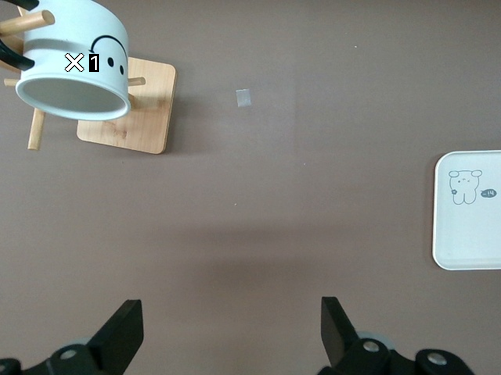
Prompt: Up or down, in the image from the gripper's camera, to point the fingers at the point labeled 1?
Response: up

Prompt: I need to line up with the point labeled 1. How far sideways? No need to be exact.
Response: left 6 inches

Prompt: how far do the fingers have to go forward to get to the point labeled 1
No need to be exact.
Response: 4 inches

